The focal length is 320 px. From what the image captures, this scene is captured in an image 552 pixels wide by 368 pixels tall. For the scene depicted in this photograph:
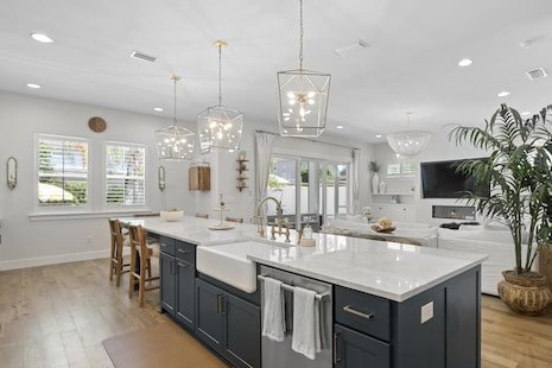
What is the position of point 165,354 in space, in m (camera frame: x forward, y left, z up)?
(2.65, 0.87, -1.37)

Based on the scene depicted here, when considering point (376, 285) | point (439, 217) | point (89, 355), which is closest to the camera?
point (376, 285)

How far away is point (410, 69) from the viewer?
398 cm

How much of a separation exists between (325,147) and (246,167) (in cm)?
270

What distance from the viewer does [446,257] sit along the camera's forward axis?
1.93m

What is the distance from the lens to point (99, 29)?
325 centimetres

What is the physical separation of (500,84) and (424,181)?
4.57 m

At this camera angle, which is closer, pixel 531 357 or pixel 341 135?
pixel 531 357

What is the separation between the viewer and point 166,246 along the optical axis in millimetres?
3385

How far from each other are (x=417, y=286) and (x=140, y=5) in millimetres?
2973

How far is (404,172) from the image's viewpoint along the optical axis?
9.55m

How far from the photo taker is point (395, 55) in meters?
3.57

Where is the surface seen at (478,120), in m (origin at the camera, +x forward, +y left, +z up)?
(6.66, -4.48, 1.40)

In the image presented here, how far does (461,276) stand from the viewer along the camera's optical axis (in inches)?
67.8

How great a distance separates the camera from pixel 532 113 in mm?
5908

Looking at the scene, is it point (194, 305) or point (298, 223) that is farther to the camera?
point (298, 223)

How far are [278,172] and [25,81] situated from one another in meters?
4.89

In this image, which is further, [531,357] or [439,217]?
[439,217]

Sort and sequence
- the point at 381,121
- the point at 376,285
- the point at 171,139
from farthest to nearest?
the point at 381,121 > the point at 171,139 > the point at 376,285

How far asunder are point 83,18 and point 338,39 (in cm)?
238

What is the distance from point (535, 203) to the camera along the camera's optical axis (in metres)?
2.84

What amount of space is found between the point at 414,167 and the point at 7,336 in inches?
360

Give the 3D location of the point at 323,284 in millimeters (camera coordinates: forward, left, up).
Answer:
(1584, -246, -504)
